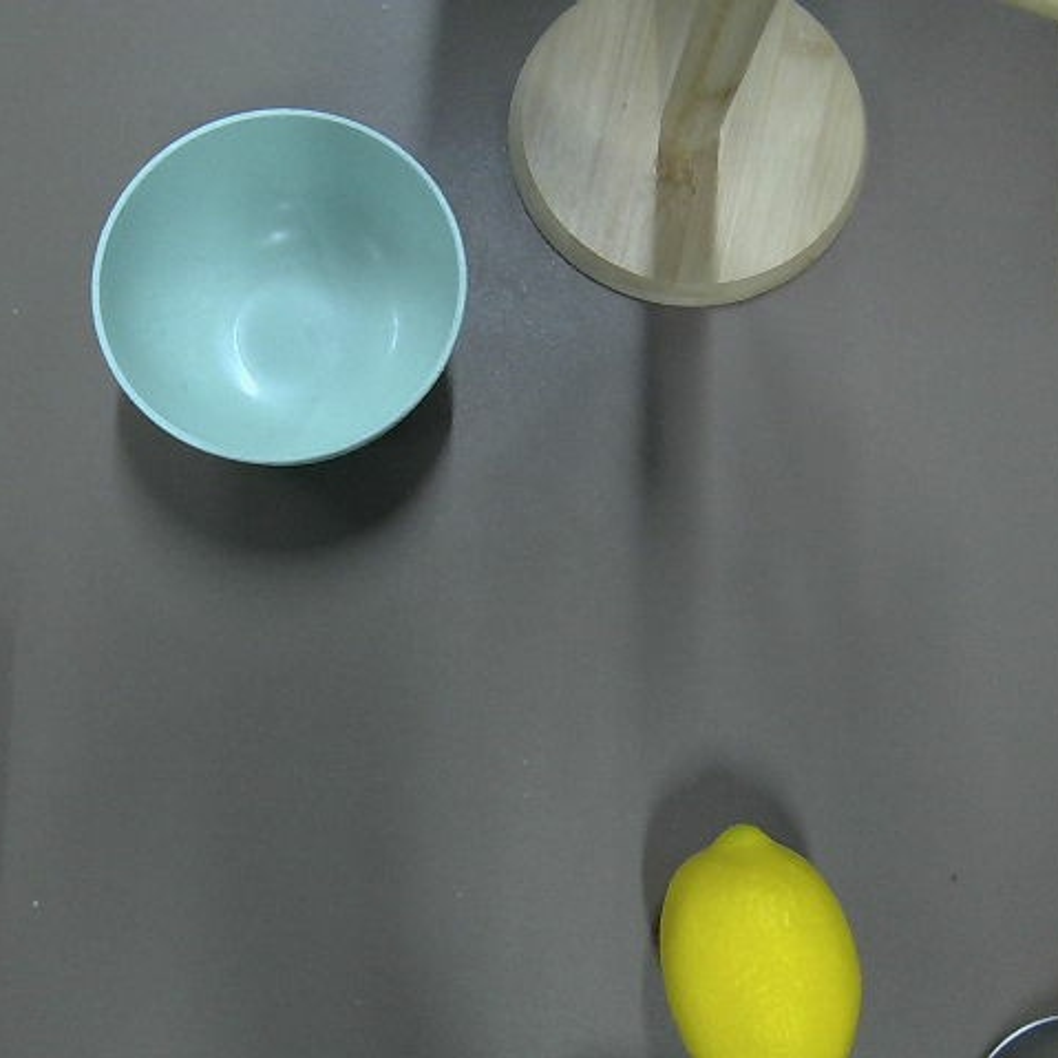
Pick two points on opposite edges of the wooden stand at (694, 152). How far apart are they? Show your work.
True size ≈ 14.6 cm
Endpoints: (511, 152), (864, 152)
Size in pixels = 864 − 511 = 353 px
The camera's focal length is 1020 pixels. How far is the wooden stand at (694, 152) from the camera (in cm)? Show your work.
Distance = focal length × true size / size in pixels = 1020 × 14.6 / 353 = 42.2 cm
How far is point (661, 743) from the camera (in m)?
0.391
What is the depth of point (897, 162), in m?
0.433
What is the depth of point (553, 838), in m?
0.385
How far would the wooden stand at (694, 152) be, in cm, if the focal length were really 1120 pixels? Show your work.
Distance = focal length × true size / size in pixels = 1120 × 14.6 / 353 = 46.3 cm
